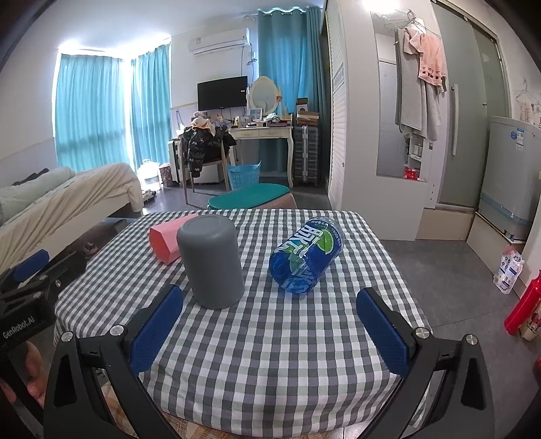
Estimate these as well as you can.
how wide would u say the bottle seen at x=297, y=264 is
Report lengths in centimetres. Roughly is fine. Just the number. 6
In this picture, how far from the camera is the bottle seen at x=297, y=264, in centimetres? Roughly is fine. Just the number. 24
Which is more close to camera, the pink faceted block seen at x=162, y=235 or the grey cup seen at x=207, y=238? grey cup
